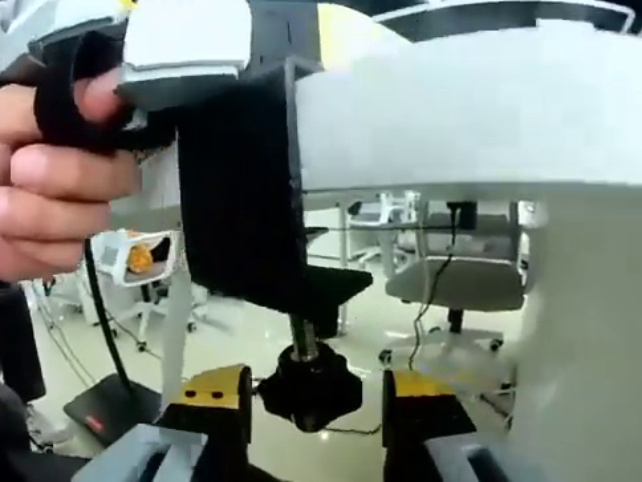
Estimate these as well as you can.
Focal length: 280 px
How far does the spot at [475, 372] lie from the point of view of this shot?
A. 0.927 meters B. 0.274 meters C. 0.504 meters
A
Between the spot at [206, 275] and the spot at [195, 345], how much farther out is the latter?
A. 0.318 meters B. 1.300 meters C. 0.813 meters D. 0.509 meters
B
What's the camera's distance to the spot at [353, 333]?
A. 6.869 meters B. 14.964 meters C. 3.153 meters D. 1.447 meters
D
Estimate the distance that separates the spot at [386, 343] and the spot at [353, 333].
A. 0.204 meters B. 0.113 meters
A
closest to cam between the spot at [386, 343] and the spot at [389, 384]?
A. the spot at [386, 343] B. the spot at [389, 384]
B
